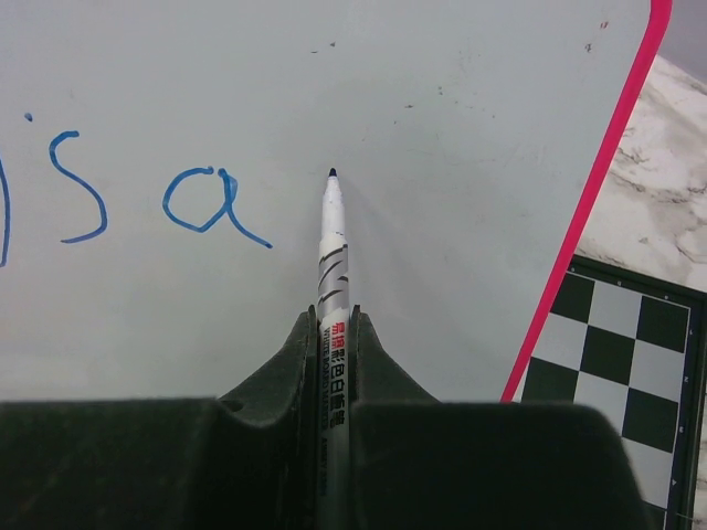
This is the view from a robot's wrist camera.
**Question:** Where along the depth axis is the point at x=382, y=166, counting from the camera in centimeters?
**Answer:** about 18.4 cm

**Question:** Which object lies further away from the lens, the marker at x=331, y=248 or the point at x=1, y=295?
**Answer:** the point at x=1, y=295

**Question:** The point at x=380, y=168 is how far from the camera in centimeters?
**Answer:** about 18.5 cm

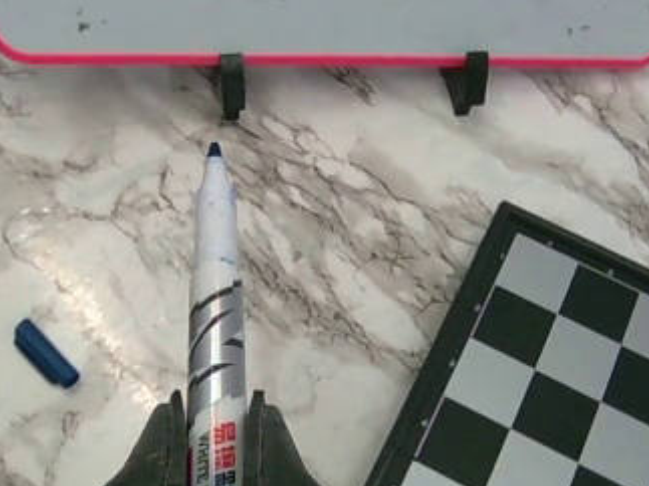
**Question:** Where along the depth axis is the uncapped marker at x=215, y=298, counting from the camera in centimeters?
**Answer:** about 14.1 cm

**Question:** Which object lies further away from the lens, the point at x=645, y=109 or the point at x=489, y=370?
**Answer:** the point at x=645, y=109

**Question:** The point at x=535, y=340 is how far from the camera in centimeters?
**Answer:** about 41.1 cm

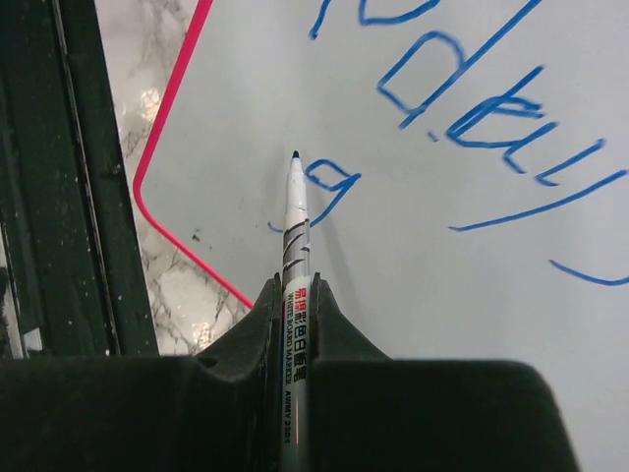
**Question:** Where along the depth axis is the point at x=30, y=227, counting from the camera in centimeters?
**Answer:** about 29.4 cm

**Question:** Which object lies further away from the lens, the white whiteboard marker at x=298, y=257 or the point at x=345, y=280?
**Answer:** the point at x=345, y=280

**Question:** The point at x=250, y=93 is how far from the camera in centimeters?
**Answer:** about 18.0 cm

